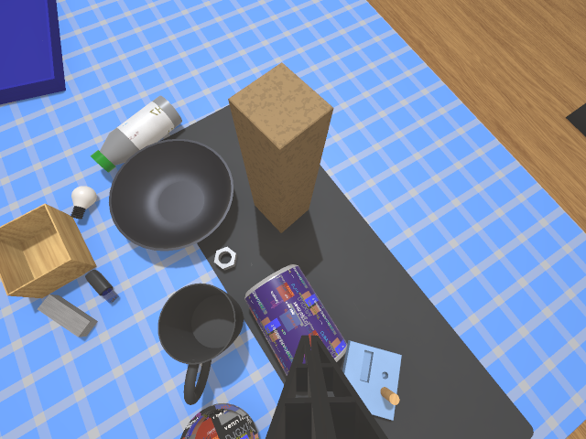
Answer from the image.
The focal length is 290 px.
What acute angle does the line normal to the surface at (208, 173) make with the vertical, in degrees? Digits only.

37

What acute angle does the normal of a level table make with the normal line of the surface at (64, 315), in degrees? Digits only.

0

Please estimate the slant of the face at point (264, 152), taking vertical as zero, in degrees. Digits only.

0

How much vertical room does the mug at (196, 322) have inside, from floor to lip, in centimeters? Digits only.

9

